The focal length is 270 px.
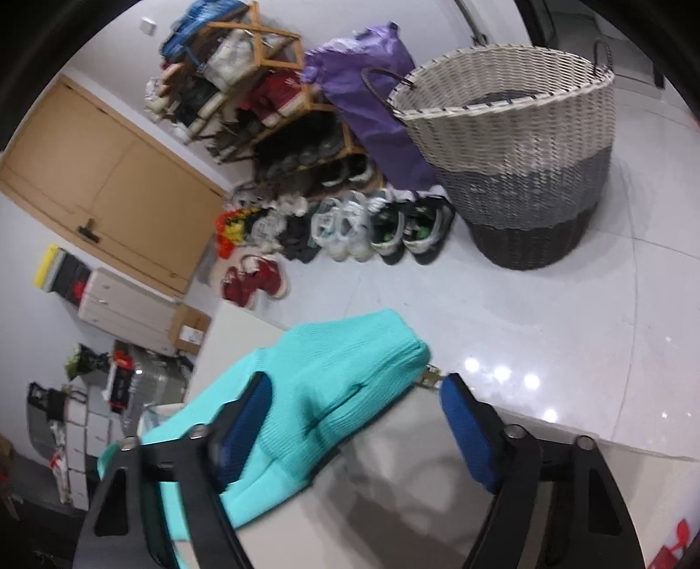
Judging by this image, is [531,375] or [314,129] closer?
[531,375]

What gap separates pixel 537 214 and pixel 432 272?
0.349 metres

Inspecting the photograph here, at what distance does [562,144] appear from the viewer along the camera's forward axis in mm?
258

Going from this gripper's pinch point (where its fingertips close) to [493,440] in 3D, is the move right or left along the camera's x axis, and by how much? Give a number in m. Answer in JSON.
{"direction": "right", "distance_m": 0.038}

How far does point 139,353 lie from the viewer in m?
1.173

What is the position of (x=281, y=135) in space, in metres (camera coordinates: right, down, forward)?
(-0.345, -0.743, 1.001)

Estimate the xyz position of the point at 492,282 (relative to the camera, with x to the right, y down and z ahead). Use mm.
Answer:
(333, -52, 615)

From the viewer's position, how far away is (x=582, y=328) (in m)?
0.447

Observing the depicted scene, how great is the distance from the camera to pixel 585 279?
47.4 cm

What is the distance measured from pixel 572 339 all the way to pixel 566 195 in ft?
1.010

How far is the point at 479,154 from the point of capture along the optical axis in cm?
33.8

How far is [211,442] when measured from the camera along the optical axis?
0.067 meters

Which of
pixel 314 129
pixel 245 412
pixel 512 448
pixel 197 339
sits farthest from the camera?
pixel 197 339

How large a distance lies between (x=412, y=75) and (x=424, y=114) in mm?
202

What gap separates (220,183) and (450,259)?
199.7 centimetres

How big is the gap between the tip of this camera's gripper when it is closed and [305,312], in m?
0.828

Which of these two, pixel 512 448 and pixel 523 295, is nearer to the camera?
pixel 512 448

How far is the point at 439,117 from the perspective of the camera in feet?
0.984

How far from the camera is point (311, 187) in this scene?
3.828 feet

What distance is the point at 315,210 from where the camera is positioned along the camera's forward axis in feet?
3.383

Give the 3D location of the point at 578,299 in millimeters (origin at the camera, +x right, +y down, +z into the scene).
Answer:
(506, -9, 474)

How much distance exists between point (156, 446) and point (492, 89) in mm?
810

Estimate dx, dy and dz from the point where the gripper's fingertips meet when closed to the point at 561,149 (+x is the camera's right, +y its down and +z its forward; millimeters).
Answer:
(299, -264, 138)

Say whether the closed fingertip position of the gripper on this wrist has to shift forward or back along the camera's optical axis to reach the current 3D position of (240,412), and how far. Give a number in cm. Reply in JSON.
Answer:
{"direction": "back", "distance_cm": 4.7}

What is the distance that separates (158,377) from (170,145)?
1.677 metres

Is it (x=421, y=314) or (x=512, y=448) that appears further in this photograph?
(x=421, y=314)

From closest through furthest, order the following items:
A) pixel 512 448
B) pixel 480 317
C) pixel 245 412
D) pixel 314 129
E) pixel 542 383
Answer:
pixel 512 448, pixel 245 412, pixel 542 383, pixel 480 317, pixel 314 129
